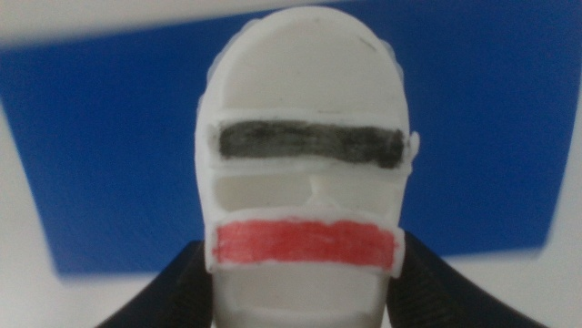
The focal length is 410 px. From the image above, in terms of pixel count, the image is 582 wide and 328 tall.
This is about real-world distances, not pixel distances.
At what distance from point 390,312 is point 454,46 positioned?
0.098 m

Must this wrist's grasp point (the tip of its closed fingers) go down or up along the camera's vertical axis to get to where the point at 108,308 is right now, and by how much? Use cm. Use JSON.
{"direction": "down", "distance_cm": 3.5}

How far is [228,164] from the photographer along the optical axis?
89 mm

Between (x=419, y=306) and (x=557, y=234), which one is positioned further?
(x=557, y=234)

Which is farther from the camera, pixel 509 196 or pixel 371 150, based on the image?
pixel 509 196

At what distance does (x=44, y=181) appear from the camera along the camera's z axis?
0.164 metres

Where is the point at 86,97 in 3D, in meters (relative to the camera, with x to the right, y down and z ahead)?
(-0.077, -0.026, 0.153)

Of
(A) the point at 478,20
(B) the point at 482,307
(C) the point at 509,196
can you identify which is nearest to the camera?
(B) the point at 482,307

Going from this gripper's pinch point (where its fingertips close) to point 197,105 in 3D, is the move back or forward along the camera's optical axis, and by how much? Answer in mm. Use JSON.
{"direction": "forward", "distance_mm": 36}

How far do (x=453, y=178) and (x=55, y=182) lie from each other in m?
0.161

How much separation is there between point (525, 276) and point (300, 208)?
0.496 ft

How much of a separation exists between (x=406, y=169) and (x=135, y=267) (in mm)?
122

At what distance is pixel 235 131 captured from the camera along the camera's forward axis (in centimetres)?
8.9

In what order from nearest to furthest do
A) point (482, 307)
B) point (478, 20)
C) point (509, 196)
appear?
point (482, 307)
point (478, 20)
point (509, 196)

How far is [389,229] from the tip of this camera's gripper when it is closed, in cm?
4.0

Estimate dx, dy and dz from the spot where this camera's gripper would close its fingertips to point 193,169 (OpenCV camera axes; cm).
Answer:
(-4.4, -2.7, 4.5)

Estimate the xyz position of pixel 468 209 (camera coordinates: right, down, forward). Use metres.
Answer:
(0.074, 0.018, 0.176)

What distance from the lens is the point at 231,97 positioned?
0.298ft

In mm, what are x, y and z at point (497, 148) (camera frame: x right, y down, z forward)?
(81, -7, 166)

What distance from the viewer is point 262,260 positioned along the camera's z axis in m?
0.087

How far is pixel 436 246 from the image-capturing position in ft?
0.596

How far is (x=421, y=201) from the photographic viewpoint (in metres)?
0.174

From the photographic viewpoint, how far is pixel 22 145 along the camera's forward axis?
0.158 m

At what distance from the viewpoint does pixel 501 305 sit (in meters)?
0.080

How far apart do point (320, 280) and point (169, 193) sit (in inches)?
3.86

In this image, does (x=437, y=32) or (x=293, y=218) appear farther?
(x=437, y=32)
